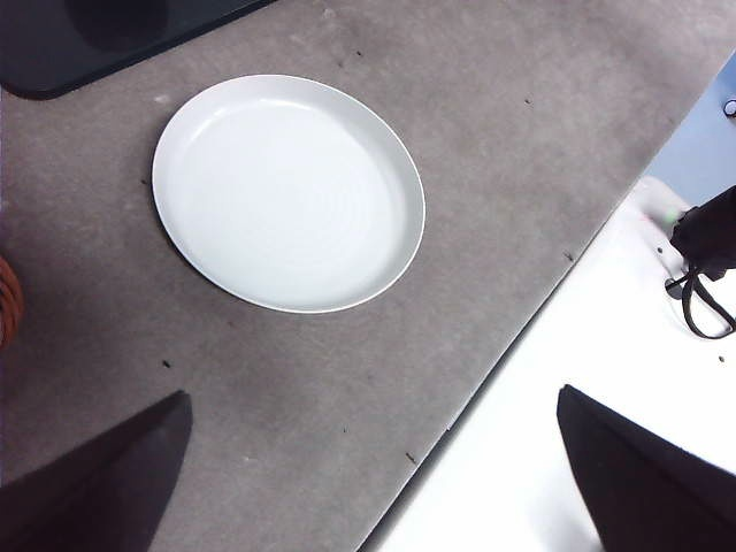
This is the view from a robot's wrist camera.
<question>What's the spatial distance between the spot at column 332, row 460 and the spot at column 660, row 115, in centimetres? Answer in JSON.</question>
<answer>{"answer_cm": 50.0}</answer>
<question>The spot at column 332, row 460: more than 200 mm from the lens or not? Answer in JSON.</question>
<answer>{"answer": true}</answer>
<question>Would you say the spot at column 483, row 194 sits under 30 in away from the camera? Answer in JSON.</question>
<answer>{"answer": true}</answer>
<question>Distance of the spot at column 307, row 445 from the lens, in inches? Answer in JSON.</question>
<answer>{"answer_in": 12.4}</answer>
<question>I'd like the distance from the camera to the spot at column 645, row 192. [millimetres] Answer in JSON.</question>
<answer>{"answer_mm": 503}</answer>
